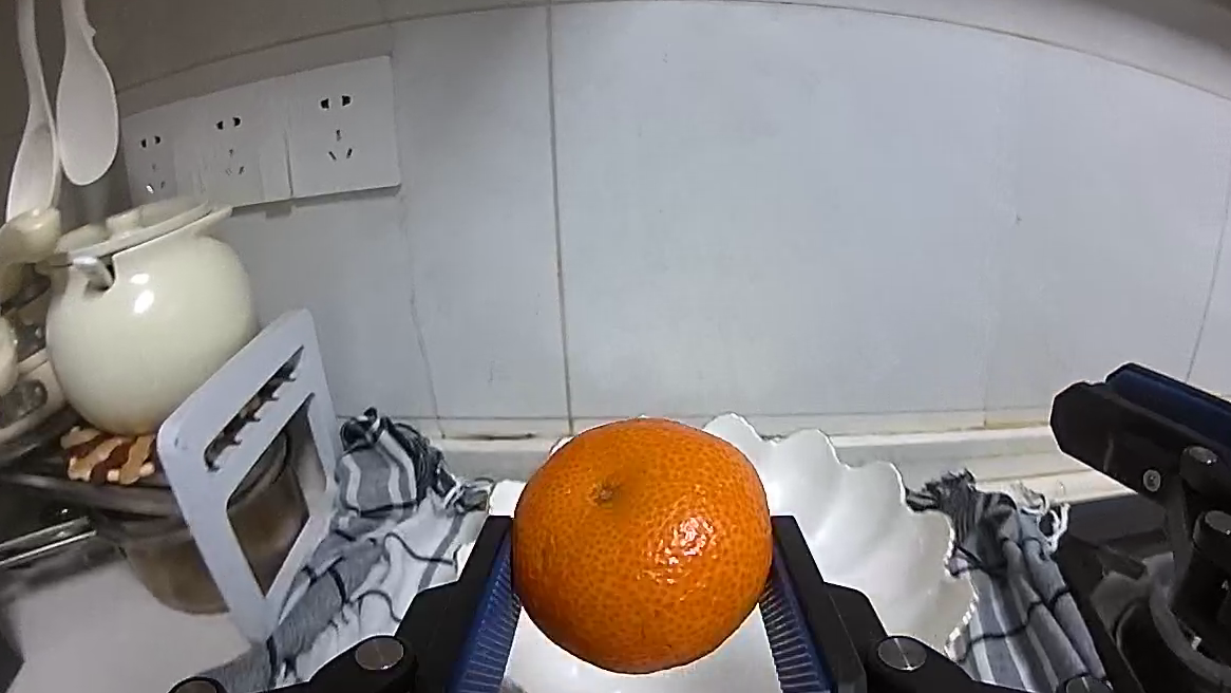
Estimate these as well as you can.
In camera coordinates, the large orange mandarin near [643, 526] has a depth of 99 millimeters.
To fit around the large orange mandarin near [643, 526], the fingers should spread 43 millimeters.
The distance from the large orange mandarin near [643, 526] to the cream pot near [150, 312] is 355 millimeters.
Along the camera's viewing axis, the cream pot near [150, 312] is 301 millimeters out.
